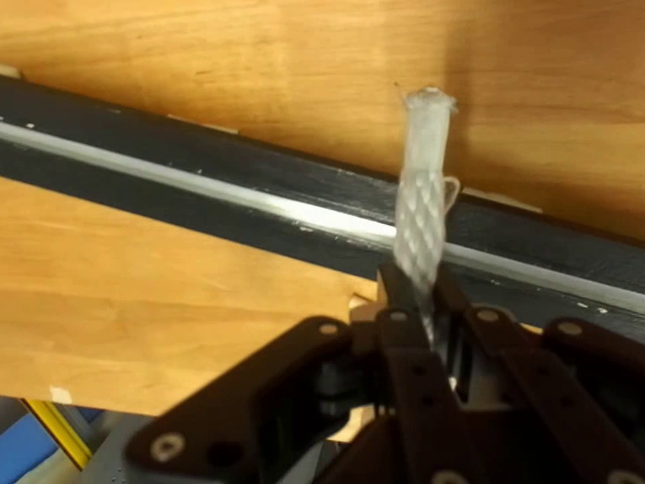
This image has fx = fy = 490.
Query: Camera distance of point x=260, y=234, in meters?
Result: about 0.313 meters
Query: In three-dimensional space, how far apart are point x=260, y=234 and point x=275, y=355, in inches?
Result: about 8.2 inches
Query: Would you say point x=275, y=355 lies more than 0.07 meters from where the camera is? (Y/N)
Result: Y
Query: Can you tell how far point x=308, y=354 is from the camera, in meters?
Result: about 0.110 meters
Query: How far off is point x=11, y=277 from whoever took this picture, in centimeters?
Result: about 46.9 centimeters
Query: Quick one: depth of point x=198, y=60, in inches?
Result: about 13.1 inches
